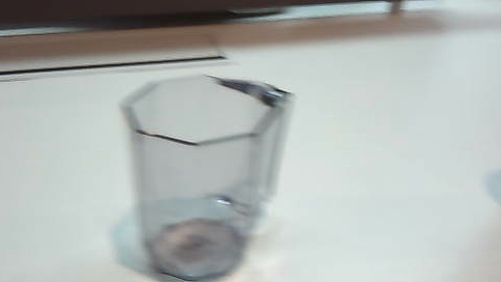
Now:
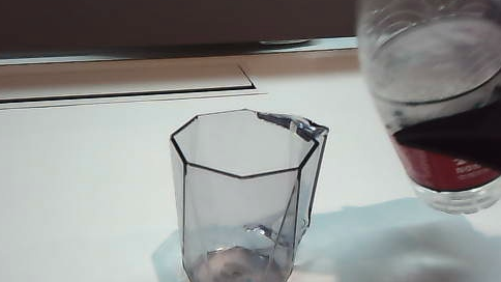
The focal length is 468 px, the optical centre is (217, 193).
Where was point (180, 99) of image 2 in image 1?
[145, 70]
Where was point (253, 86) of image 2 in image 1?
[221, 56]
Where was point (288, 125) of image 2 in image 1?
[249, 92]
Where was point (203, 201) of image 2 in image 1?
[158, 170]
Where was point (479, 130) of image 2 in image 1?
moved
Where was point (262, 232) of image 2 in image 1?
[222, 202]
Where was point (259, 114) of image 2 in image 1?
[222, 81]
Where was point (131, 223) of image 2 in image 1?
[92, 196]
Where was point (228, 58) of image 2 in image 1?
[197, 27]
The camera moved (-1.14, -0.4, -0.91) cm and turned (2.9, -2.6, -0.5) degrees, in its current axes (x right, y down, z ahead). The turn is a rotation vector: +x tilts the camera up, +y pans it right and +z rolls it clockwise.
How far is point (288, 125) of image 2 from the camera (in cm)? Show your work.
In image 1: (249, 92)
Lens distortion: small
Corrected for the turn = (249, 92) rotated by (-2.9, 2.6, 0.5) degrees = (271, 117)
Shift in x = 271 - 288 = -17 px
Pixels from centre = 271 - 217 = 54 px
Depth = (focal length · move right - pixels from centre · move ahead) / shift = (468 · (-1.14) - 54 · (-0.91)) / (-17) = (-533.52 - (-49.14)) / (-17) = -484.38 / (-17) = 28.5 cm
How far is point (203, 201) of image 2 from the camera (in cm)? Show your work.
In image 1: (158, 170)
Lens distortion: small
Corrected for the turn = (158, 170) rotated by (-2.9, 2.6, 0.5) degrees = (180, 193)
Shift in x = 180 - 203 = -23 px
Pixels from centre = 180 - 217 = -37 px
Depth = (focal length · move right - pixels from centre · move ahead) / shift = (468 · (-1.14) - (-37) · (-0.91)) / (-23) = (-533.52 - 33.67) / (-23) = -567.19 / (-23) = 24.7 cm
